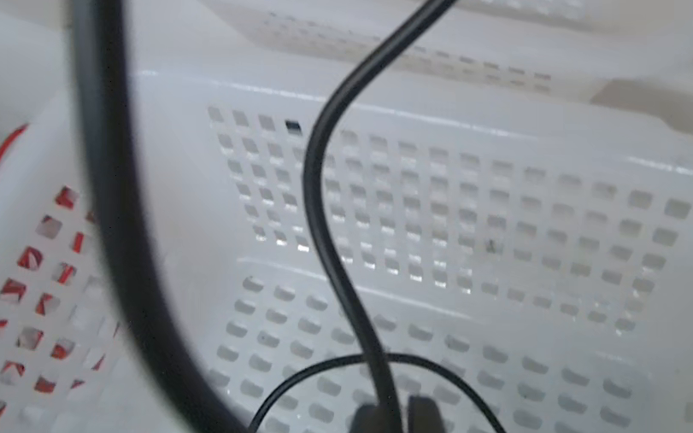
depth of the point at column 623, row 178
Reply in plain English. Looking through the camera, the point at column 623, row 178 is about 0.162 metres away.
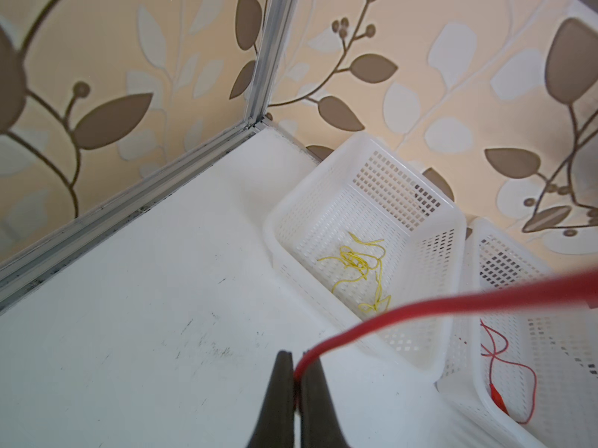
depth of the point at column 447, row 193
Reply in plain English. Looking through the camera, the point at column 447, row 193 is about 0.514 metres away.
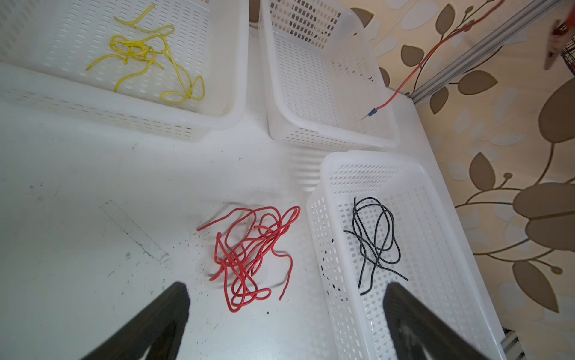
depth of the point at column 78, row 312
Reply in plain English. Looking through the camera, the point at column 78, row 312 is about 0.186 metres away.
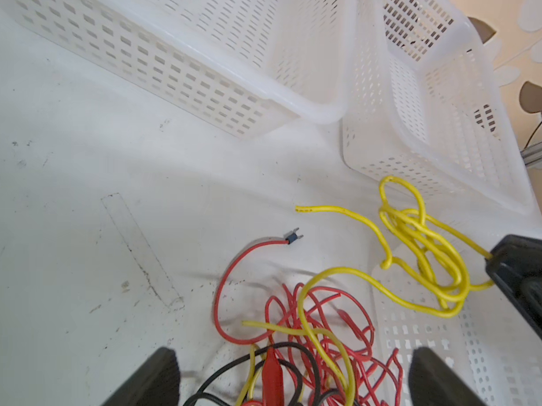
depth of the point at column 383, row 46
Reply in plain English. Looking through the camera, the point at column 383, row 46 is about 0.274 metres away.
